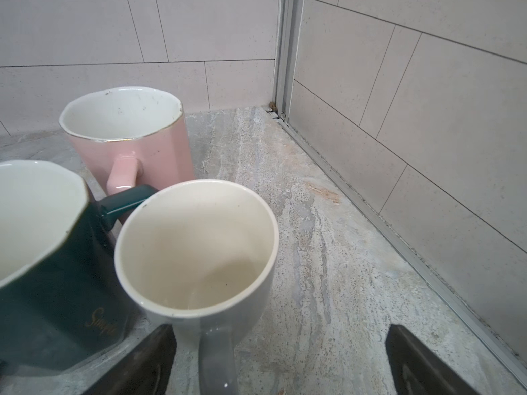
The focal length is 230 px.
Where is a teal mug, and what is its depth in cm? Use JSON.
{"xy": [48, 304], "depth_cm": 10.1}
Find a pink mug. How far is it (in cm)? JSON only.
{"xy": [123, 124], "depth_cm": 19.5}
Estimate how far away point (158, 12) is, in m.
0.344
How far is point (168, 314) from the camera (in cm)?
8.7
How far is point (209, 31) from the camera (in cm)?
38.7
